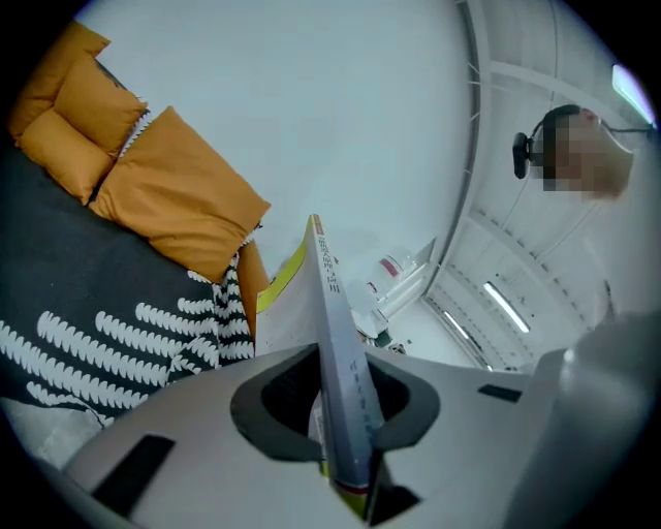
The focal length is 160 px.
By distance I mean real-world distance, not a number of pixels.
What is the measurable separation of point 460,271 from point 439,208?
2.489 metres

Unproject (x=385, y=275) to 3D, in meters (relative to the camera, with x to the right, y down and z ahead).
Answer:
(0.478, 0.071, 1.279)

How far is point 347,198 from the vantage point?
941mm

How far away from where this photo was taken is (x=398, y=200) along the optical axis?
1.193m

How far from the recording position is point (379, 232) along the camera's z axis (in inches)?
53.54

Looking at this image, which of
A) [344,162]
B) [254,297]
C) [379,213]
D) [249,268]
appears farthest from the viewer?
[379,213]

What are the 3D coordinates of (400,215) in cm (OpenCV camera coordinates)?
(65.8, -48.2, 133.9)

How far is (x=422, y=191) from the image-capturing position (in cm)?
127.1

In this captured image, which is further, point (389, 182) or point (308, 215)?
point (389, 182)

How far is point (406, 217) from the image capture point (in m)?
1.415

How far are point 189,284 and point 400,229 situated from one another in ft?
5.471

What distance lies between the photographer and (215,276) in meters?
0.497

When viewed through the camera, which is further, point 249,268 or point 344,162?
point 344,162

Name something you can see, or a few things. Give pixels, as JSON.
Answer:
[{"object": "book", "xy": [332, 309]}]

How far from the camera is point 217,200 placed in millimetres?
431

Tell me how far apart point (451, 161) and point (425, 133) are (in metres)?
0.664

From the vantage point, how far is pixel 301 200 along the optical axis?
79.7 centimetres

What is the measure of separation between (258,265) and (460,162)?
87.22 inches
